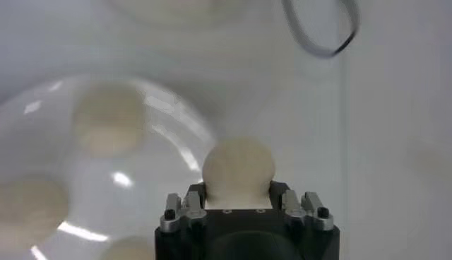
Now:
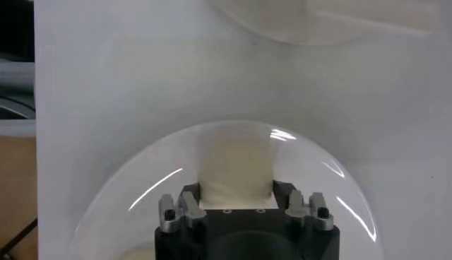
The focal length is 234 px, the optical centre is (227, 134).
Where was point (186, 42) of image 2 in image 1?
[72, 11]
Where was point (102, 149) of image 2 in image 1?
out of view
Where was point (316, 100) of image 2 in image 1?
[184, 67]
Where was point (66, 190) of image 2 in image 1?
out of view
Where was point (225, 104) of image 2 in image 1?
[107, 64]
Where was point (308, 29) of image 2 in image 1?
[178, 12]
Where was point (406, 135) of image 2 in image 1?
[255, 97]
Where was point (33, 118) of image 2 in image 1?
out of view
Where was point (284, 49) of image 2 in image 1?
[158, 25]
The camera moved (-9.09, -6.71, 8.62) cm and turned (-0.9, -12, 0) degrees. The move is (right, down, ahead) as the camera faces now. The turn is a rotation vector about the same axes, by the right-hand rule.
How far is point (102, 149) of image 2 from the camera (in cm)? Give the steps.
In image 1: out of view, so can't triangulate
Depth by eye ≈ 23.2 cm
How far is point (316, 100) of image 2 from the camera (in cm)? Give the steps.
In image 1: (184, 67)
Lens distortion: small
Corrected for the turn = (184, 67) rotated by (0.9, 12, 0) degrees = (233, 64)
Parallax in x = 233 - 316 = -83 px
Pixels from centre = 233 - 227 = 6 px
Depth = (focal length × move right - pixels from centre × move ahead) / parallax = (234 × (-9.09) - 6 × 8.62) / (-83) = (-2127.06 - 51.72) / (-83) = -2178.78 / (-83) = 26.3 cm
